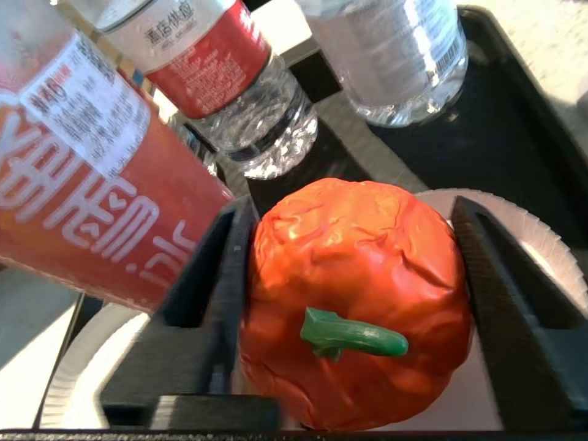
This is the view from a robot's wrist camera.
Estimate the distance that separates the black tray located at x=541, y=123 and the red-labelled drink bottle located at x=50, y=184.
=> 18.6 cm.
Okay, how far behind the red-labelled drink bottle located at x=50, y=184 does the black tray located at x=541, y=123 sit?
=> 5.7 cm.
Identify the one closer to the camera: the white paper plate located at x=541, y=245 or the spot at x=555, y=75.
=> The white paper plate located at x=541, y=245.
